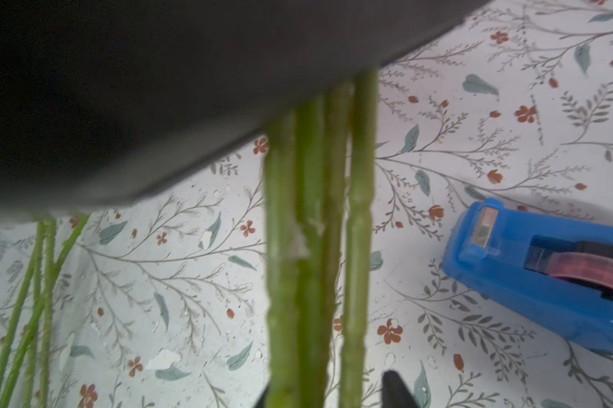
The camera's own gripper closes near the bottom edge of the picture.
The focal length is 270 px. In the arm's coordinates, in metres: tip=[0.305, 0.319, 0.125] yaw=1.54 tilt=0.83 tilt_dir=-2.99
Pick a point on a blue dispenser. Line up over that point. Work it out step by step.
Blue dispenser: pixel (578, 277)
Where the gripper would land: (337, 387)
Error right in the picture ≈ 0.117 m
Error up in the picture ≈ 0.044 m
Picture right, in the arm's axes = (cos(yaw), sin(yaw)) = (cos(1.54), sin(1.54)) = (0.031, 1.000)
Picture up, in the arm's axes = (-sin(yaw), cos(yaw)) = (-1.000, 0.031)
Move = error right * picture right + error up * picture up = 0.117 * (0.031, 1.000) + 0.044 * (-1.000, 0.031) = (-0.040, 0.118) m
New position = tip + move = (0.305, 0.319) + (-0.040, 0.118) = (0.265, 0.437) m
Length of the move = sqrt((-0.040)^2 + 0.118^2) = 0.125 m
Lined up to begin with (within 0.02 m)? 0.125 >= 0.02, so no
